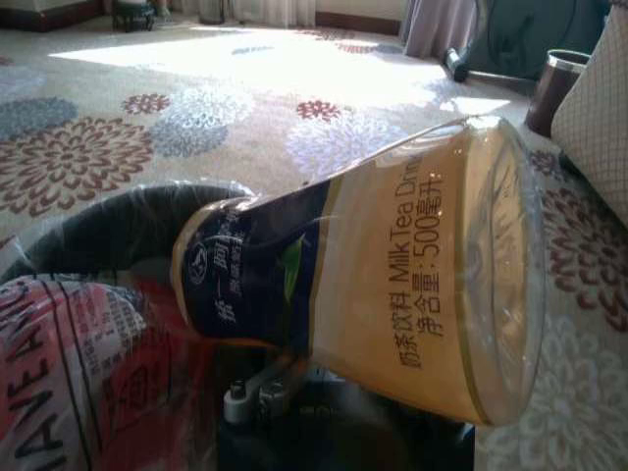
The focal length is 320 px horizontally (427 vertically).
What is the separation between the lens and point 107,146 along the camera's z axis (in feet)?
3.989

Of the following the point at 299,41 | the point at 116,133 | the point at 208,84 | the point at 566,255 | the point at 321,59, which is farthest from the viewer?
the point at 299,41

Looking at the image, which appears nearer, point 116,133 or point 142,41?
point 116,133

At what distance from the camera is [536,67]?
6.469 feet

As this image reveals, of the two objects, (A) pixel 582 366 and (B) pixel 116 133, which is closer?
(A) pixel 582 366

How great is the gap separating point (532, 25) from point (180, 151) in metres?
2.076

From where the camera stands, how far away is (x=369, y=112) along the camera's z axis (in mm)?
1572

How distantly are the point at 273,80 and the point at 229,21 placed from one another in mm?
1321

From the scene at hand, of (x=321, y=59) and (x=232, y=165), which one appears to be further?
(x=321, y=59)

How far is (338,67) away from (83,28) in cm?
193.0

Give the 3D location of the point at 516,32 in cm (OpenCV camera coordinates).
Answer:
(121.8, -96.2, 194.3)

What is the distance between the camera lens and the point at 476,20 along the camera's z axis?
6.569 ft

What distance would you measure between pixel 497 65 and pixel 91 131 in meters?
2.254

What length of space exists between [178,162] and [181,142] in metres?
0.130

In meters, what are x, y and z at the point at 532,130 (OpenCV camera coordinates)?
(1.037, -0.403, 1.533)

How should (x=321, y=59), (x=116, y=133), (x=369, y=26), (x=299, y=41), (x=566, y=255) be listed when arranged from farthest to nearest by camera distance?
(x=369, y=26), (x=299, y=41), (x=321, y=59), (x=116, y=133), (x=566, y=255)

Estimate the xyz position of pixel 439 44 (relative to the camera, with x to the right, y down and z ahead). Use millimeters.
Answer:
(874, -1067, 2290)

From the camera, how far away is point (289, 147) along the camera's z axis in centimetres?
128.7

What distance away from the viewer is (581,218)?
1.067 metres

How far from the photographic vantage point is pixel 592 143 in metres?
1.122

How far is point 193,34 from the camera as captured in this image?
94.16 inches

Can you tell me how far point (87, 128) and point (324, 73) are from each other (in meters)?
1.247

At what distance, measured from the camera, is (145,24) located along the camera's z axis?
2.376 meters
